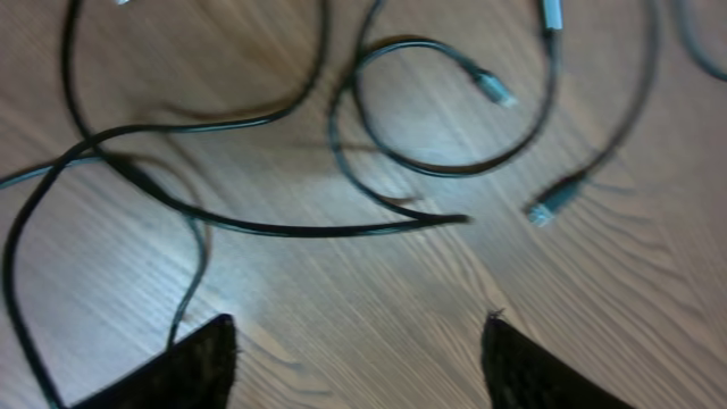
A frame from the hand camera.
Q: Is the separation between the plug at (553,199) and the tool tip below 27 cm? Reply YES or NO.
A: YES
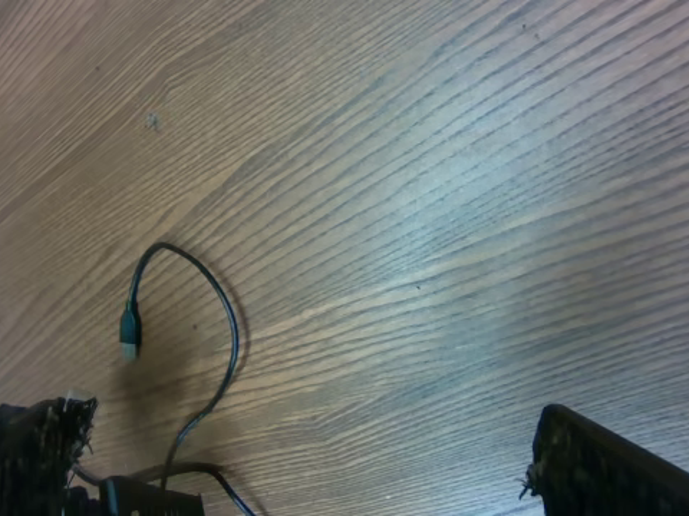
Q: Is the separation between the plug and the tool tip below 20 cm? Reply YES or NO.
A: NO
